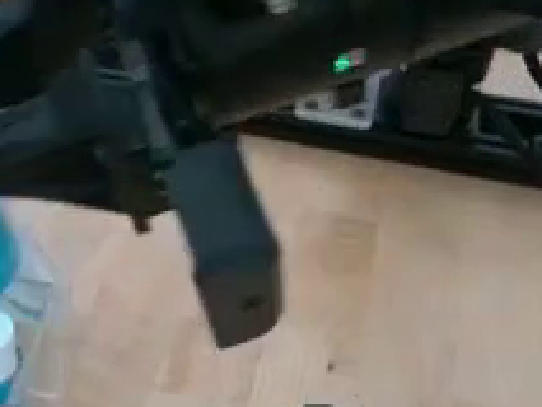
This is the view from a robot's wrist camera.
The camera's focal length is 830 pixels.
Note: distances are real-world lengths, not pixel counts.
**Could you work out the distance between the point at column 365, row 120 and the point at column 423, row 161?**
45 mm

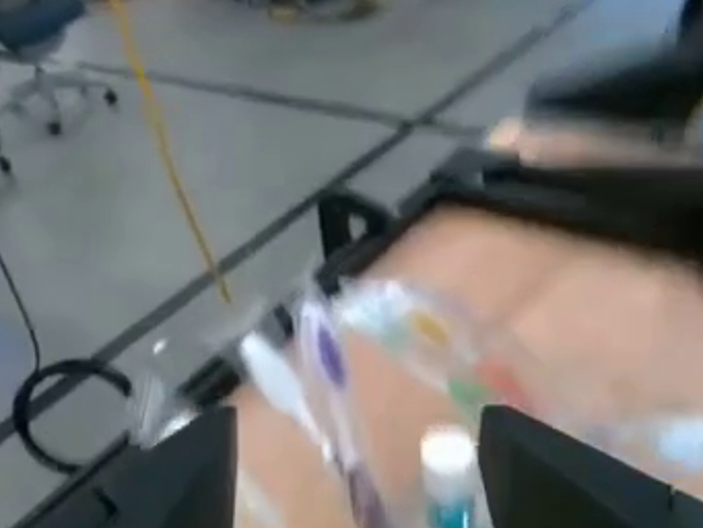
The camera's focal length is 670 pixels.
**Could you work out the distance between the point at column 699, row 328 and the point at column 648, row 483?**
429 mm

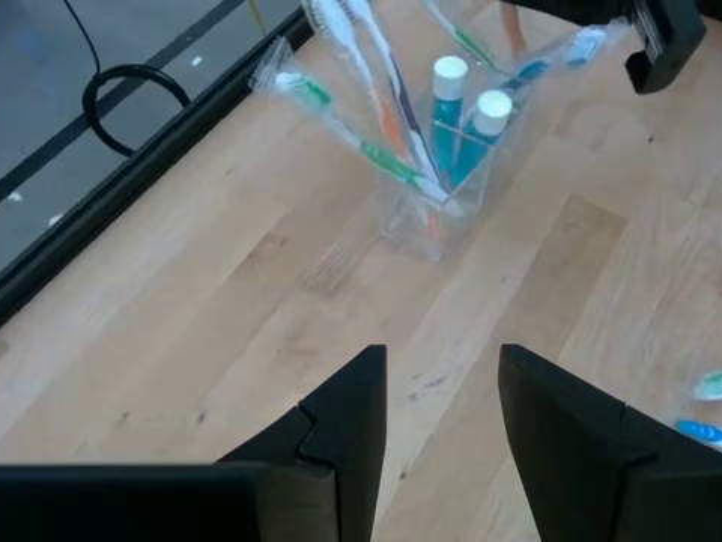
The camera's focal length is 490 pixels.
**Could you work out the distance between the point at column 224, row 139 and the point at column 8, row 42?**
1889 mm

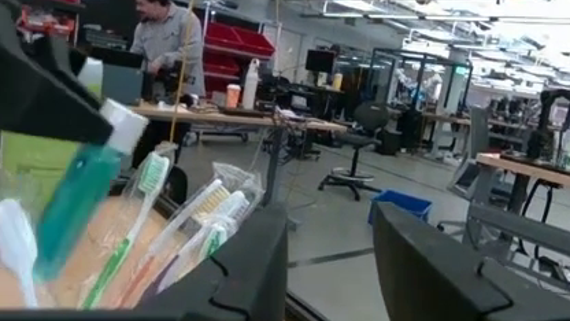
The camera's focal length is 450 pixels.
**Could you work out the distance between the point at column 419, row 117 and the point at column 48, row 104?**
5532 mm

